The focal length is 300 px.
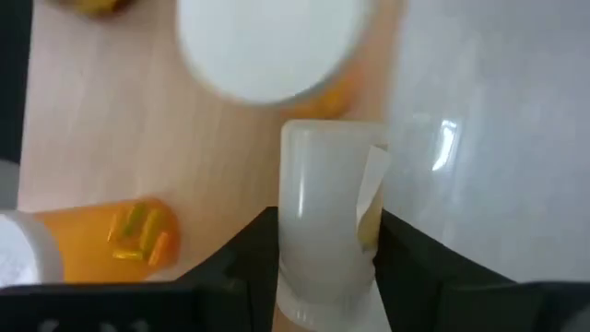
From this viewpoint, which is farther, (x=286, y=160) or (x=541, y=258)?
(x=541, y=258)

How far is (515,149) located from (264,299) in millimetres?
252

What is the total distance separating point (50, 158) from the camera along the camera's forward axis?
0.161 m

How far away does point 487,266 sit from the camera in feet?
0.808

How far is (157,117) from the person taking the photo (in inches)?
5.69

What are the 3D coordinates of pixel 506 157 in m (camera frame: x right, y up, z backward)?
(0.170, 0.009, -0.240)

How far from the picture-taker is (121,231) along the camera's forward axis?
0.412 ft

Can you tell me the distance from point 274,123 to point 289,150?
0.162 ft

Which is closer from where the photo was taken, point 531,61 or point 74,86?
point 74,86

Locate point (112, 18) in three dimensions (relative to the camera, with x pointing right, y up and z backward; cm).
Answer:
(-9.4, 7.6, -15.0)

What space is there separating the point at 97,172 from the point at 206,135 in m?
0.067

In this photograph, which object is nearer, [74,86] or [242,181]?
[242,181]

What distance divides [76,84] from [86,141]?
0.101ft

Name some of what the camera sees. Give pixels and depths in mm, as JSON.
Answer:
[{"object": "small white bottle", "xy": [322, 207], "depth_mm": 80}]

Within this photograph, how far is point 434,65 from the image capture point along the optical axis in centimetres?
25.1

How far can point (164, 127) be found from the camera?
14.4cm

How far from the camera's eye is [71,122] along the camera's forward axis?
158mm

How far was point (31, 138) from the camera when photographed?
16.4 centimetres
